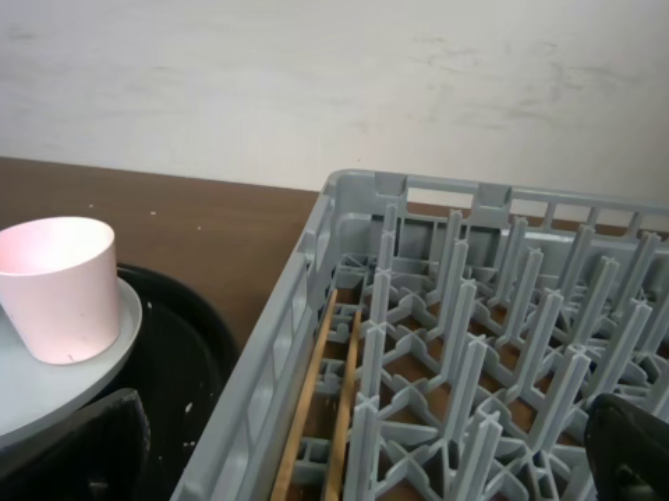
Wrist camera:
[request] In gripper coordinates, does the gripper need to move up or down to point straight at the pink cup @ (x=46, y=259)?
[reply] down
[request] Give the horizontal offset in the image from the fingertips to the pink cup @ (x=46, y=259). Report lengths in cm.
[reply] left: 22.5cm
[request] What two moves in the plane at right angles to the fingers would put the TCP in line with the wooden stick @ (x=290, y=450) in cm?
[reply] left: 4.0cm / down: 13.7cm
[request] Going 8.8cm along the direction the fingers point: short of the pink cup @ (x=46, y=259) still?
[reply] yes
